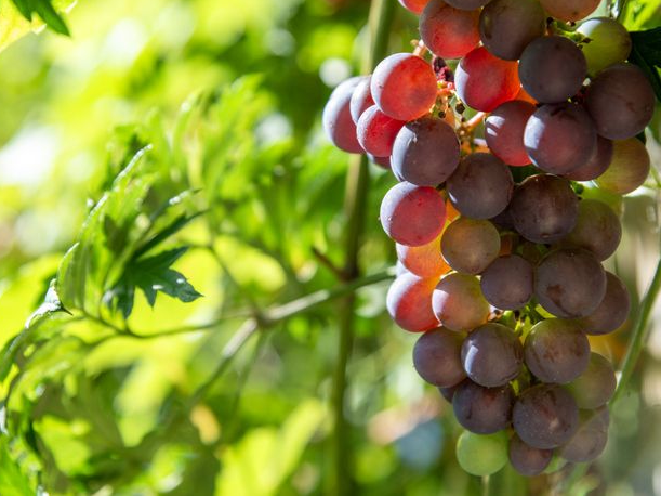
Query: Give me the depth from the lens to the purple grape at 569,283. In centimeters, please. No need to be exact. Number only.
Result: 34
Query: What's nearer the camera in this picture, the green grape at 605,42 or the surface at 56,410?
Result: green grape at 605,42
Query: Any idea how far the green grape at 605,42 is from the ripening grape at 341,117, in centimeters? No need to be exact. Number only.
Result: 7
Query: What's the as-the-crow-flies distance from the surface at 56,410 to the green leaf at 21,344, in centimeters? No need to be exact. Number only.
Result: 8
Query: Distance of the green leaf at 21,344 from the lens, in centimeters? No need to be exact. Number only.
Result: 40
